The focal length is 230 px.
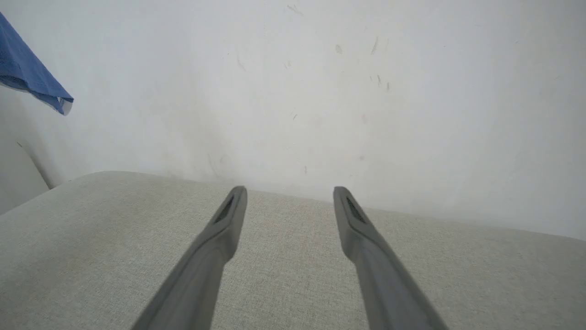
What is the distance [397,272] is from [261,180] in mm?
546

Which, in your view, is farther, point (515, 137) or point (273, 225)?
point (515, 137)

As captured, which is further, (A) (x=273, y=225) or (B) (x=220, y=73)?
(B) (x=220, y=73)

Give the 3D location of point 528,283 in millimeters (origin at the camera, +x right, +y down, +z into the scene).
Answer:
(281, 123, 253)

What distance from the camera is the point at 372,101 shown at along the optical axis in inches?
17.04

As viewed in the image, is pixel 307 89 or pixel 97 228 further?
pixel 307 89

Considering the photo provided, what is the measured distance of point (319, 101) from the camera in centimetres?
46.0

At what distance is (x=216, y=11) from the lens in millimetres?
432

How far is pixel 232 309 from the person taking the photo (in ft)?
0.73

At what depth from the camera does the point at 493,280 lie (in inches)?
10.16

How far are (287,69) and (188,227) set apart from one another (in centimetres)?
34.5

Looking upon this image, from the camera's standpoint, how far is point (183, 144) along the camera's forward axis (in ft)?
2.01

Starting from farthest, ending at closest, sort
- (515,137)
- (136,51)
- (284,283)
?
(136,51) → (515,137) → (284,283)

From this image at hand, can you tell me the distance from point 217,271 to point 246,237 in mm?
250

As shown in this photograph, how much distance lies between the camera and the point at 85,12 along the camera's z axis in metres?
0.50

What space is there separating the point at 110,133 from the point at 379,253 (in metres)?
0.86

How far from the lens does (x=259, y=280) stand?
0.25 m

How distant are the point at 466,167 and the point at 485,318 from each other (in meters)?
0.32

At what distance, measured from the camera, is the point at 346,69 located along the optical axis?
0.42 m

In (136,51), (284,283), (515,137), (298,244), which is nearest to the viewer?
(284,283)

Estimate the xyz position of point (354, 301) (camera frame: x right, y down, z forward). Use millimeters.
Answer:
(63, 125, 230)

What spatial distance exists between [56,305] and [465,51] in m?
0.65

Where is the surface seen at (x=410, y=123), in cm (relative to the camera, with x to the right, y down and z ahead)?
(22.8, -11.2, 43.4)
